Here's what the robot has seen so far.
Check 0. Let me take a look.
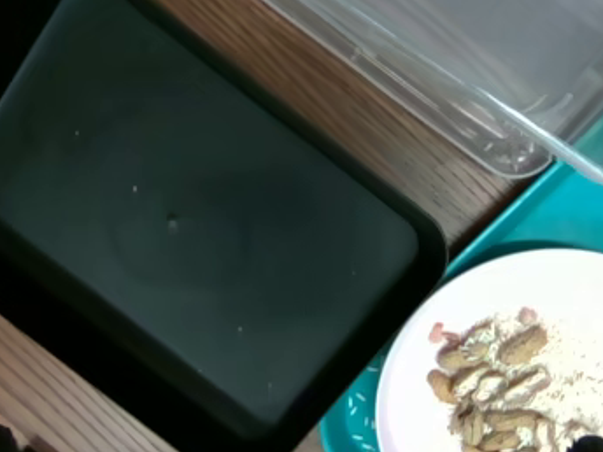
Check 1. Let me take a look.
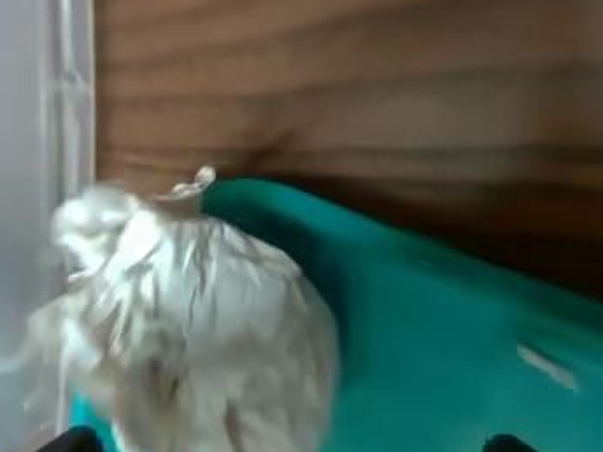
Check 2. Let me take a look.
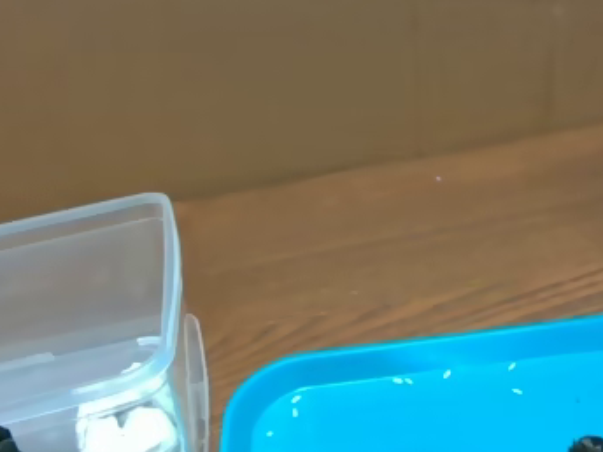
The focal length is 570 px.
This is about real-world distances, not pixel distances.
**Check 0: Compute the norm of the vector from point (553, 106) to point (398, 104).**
0.081 metres

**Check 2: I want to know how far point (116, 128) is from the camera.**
0.589 metres

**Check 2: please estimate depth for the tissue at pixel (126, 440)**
0.279 metres

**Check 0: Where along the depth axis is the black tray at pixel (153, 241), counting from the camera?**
0.336 metres

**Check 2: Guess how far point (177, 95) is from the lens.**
0.579 metres

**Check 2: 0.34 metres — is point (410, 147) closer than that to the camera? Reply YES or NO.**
NO

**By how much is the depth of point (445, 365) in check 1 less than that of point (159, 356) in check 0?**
0.223 metres

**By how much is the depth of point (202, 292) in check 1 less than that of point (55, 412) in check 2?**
0.110 metres

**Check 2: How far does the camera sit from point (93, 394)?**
0.209 metres

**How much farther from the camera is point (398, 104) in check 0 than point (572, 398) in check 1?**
0.206 metres

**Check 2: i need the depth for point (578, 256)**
0.421 metres

